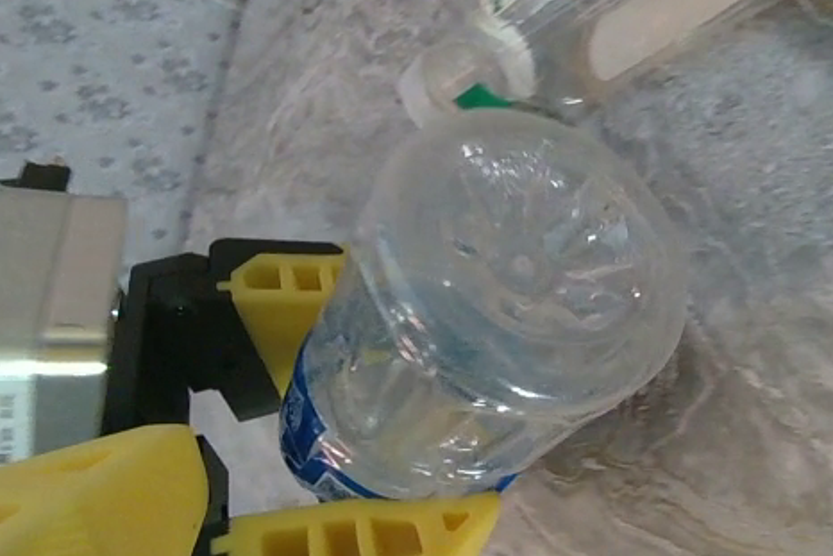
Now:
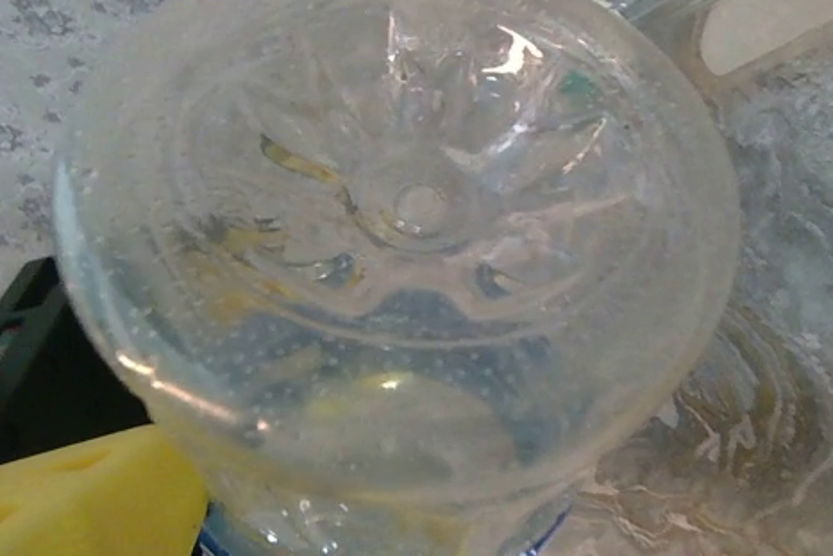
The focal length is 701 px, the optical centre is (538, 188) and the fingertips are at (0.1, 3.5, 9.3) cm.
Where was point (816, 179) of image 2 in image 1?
[685, 164]
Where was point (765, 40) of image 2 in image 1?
[641, 49]
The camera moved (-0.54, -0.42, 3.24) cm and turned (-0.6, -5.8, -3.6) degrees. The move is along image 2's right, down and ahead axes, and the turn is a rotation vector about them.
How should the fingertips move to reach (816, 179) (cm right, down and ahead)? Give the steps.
In image 1: (685, 164)
Lens distortion: small
Without the rotation = (685, 164) rotated by (0.6, 5.8, 3.6) degrees = (762, 168)
Shift in x = 762 − 816 = -54 px
Pixels from centre = 762 − 538 = 224 px
Depth = (focal length × move right − pixels from centre × move ahead) ÷ shift = (701 × (-0.54) − 224 × 3.24) ÷ (-54) = (-378.54 − 725.76) ÷ (-54) = -1104.3 ÷ (-54) = 20.4 cm
Right of the camera = (x − centre x) × depth ÷ focal length = (816 − 538) × 20.4 ÷ 701 = 8.1 cm
Down from the camera = (y − centre y) × depth ÷ focal length = (179 − 188) × 20.4 ÷ 701 = -0.3 cm
From the fingertips = (right, down, depth) − fingertips = (8.1, -0.3, 20.4) − (0.1, 3.5, 9.3) = (8.0, -3.8, 11.1) cm
Is that point where the fingertips would close? no
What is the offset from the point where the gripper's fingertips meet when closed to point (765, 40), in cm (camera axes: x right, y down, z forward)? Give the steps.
In image 1: (641, 49)
Lens distortion: small
Without the rotation = (641, 49) rotated by (0.6, 5.8, 3.6) degrees = (724, 48)
Shift in x = 724 − 765 = -41 px
Pixels from centre = 724 − 538 = 186 px
Depth = (focal length × move right − pixels from centre × move ahead) ÷ shift = (701 × (-0.54) − 186 × 3.24) ÷ (-41) = (-378.54 − 602.64) ÷ (-41) = -981.18 ÷ (-41) = 23.9 cm
Right of the camera = (x − centre x) × depth ÷ focal length = (765 − 538) × 23.9 ÷ 701 = 7.7 cm
Down from the camera = (y − centre y) × depth ÷ focal length = (40 − 188) × 23.9 ÷ 701 = -5.0 cm
From the fingertips = (right, down, depth) − fingertips = (7.7, -5.0, 23.9) − (0.1, 3.5, 9.3) = (7.6, -8.5, 14.6) cm
Is that point where the fingertips would close? no
